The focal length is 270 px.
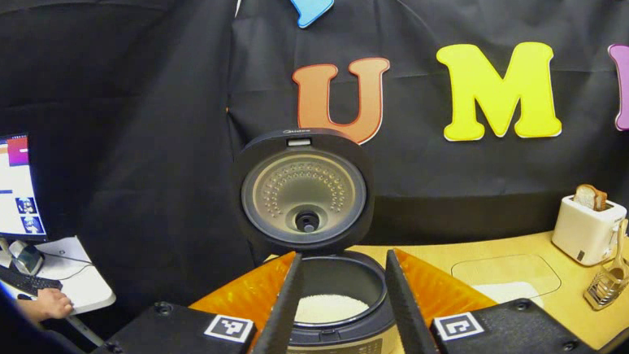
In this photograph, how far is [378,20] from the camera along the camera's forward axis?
1.951 ft

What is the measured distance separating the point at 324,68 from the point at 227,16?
1.667ft

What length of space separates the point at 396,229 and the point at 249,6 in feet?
3.460

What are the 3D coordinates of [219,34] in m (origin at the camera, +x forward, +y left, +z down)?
(0.773, 0.379, -0.577)

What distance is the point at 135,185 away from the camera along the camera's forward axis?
0.692 metres

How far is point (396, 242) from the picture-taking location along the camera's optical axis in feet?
2.352

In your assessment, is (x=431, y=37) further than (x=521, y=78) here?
Yes

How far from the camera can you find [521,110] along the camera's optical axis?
45.1 centimetres

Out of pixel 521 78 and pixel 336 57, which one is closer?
pixel 521 78

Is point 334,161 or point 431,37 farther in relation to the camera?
point 431,37

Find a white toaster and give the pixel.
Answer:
(587, 226)

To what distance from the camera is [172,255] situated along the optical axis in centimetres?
77.2

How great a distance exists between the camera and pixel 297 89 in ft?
2.435

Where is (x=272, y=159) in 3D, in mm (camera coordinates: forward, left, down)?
(340, 56, -26)

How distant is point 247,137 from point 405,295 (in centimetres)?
80.3

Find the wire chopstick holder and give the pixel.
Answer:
(608, 285)

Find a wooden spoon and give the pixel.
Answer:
[618,246]

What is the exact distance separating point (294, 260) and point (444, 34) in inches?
26.69

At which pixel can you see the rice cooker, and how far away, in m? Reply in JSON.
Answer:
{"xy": [336, 326], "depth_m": 0.252}

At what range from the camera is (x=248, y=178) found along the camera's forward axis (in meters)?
0.349

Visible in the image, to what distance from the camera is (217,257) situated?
33.81 inches
